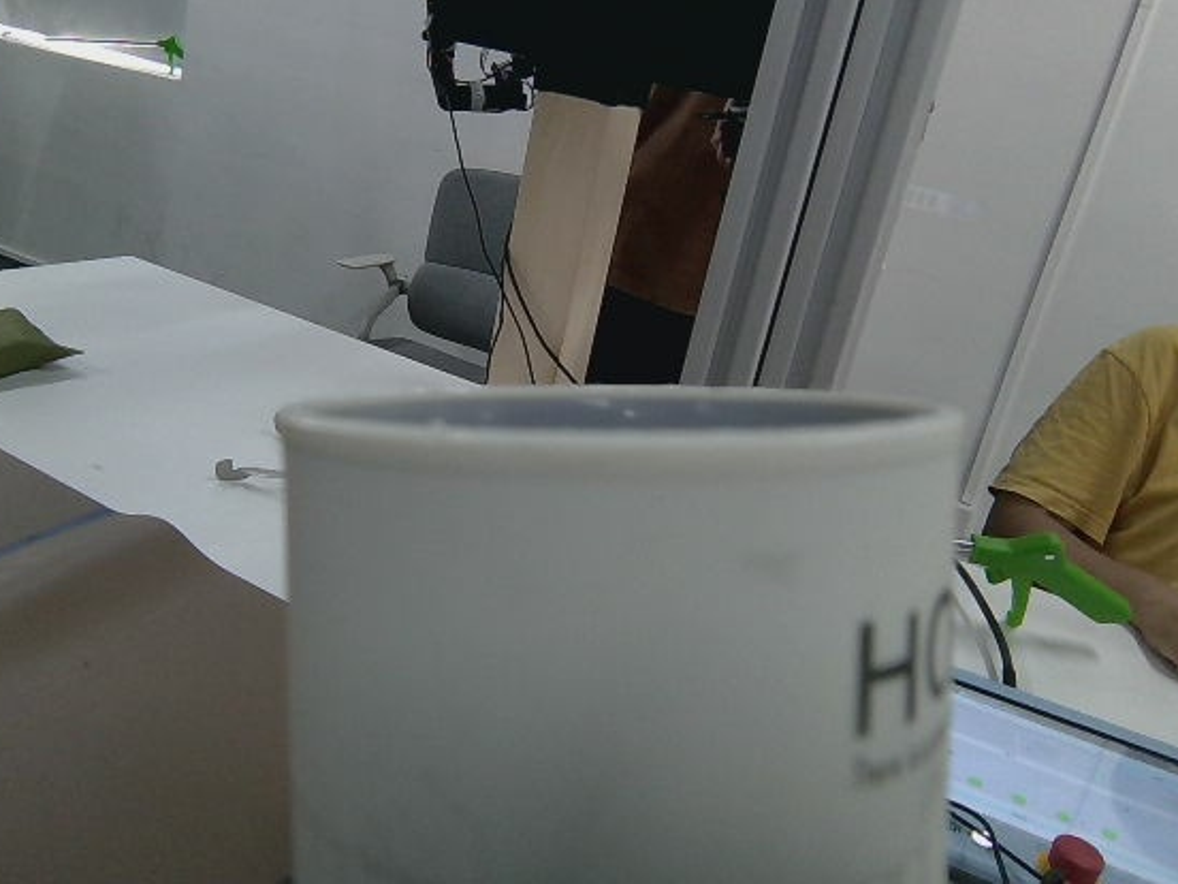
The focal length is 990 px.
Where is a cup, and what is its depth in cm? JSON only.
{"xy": [622, 633], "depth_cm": 12.3}
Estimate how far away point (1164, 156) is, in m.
1.926
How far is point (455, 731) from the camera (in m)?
0.118
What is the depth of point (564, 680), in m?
0.120
